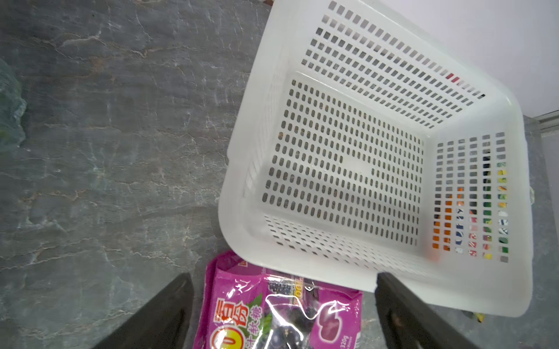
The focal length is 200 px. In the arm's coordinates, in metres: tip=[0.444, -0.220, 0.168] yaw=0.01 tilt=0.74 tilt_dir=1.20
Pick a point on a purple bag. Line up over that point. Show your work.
Purple bag: pixel (265, 308)
Spot straight below the gripper: (262, 264)
Error right in the picture ≈ 0.013 m
Error up in the picture ≈ -0.041 m
Picture right, in the arm's axes = (cos(yaw), sin(yaw)) = (cos(0.01), sin(0.01)) = (1.000, 0.010)
Picture up, in the arm's axes = (-sin(yaw), cos(yaw)) = (-0.010, 1.000)
Move = error right · picture right + error up · picture up = 0.013 · (1.000, 0.010) + (-0.041) · (-0.010, 1.000) = (0.013, -0.041) m
Target = tip + move = (0.444, -0.220) + (0.013, -0.041) = (0.457, -0.261) m
Length of the move = √(0.013² + (-0.041)²) = 0.043 m
Lined up already (within 0.02 m)? 0.043 ≥ 0.02, so no
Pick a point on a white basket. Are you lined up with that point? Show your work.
White basket: pixel (377, 132)
Spot straight below the gripper: (262, 264)
Error right in the picture ≈ 0.210 m
Error up in the picture ≈ 0.155 m
Picture right, in the arm's axes = (cos(yaw), sin(yaw)) = (cos(0.01), sin(0.01)) = (1.000, 0.010)
Picture up, in the arm's axes = (-sin(yaw), cos(yaw)) = (-0.010, 1.000)
Move = error right · picture right + error up · picture up = 0.210 · (1.000, 0.010) + 0.155 · (-0.010, 1.000) = (0.208, 0.157) m
Target = tip + move = (0.444, -0.220) + (0.208, 0.157) = (0.652, -0.063) m
Length of the move = √(0.208² + 0.157²) = 0.261 m
Lined up (within 0.02 m)? 0.261 ≥ 0.02, so no
